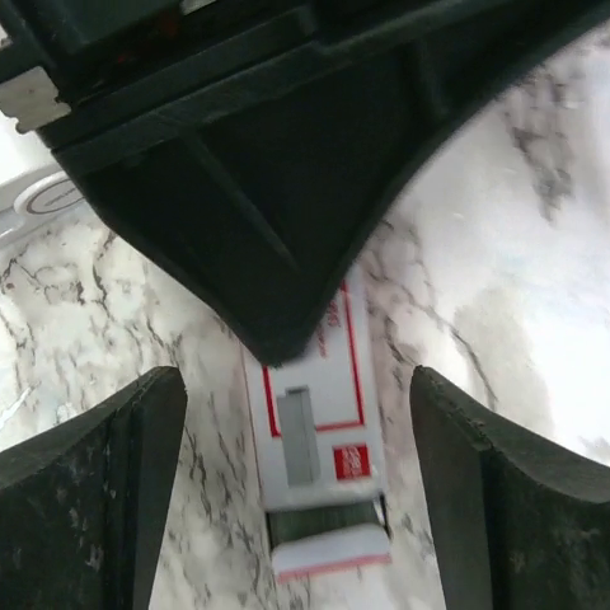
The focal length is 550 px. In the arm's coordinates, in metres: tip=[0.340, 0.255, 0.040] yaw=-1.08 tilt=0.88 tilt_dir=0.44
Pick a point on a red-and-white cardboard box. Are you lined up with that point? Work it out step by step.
Red-and-white cardboard box: at (317, 426)
Going straight down, the gripper lands at: (293, 369)
Error right in the image ≈ 0.007 m
Error up in the image ≈ -0.015 m
Image right, in the arm's axes = (cos(yaw), sin(yaw)) = (cos(-1.08), sin(-1.08)) = (0.471, -0.882)
Image up, in the arm's axes = (-sin(yaw), cos(yaw)) = (0.882, 0.471)
Move = error right × image right + error up × image up = 0.007 × (0.471, -0.882) + (-0.015) × (0.882, 0.471) = (-0.010, -0.013) m
Target = tip + move = (0.340, 0.255) + (-0.010, -0.013) = (0.330, 0.242) m
Distance to move = √((-0.010)² + (-0.013)²) = 0.016 m
Lined up (within 0.02 m)? 0.016 < 0.02, so yes
